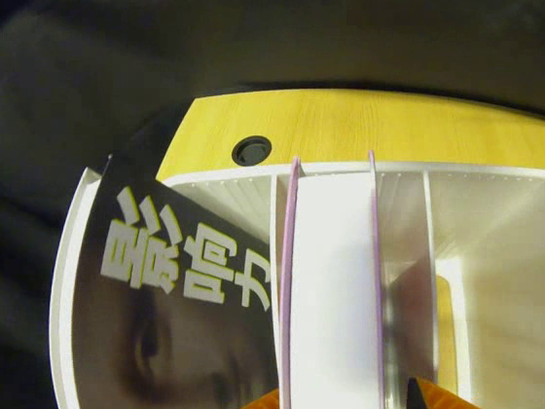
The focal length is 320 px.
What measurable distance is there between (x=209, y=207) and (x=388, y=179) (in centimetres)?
11.5

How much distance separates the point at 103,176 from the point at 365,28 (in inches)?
12.48

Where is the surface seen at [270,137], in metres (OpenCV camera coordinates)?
(-0.007, -0.101, 0.410)

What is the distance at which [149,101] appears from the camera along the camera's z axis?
0.45m

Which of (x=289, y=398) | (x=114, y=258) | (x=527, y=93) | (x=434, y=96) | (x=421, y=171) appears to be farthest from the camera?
(x=434, y=96)

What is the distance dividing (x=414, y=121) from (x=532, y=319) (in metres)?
0.33

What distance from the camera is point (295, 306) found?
0.355 feet

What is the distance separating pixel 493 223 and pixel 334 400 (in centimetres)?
21.3

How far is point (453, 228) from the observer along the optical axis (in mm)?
233

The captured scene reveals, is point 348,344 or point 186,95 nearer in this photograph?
point 348,344

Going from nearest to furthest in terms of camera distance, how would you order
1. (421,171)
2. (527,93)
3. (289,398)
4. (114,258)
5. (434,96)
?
(289,398), (114,258), (421,171), (527,93), (434,96)

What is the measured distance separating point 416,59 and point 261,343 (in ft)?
1.29

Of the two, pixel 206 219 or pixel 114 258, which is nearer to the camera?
pixel 114 258

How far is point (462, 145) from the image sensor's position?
352 mm

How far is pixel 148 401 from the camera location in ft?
0.35

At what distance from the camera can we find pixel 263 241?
244mm

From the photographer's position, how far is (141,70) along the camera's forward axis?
1.262ft

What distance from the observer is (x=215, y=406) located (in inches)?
5.70

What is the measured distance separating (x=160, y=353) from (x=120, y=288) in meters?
0.04

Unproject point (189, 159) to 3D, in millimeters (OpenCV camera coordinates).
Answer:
(-116, -72, 415)

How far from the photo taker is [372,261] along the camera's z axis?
4.36 inches

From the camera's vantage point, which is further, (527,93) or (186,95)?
(186,95)

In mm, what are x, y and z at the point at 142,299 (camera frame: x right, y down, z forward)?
(-62, 45, 129)
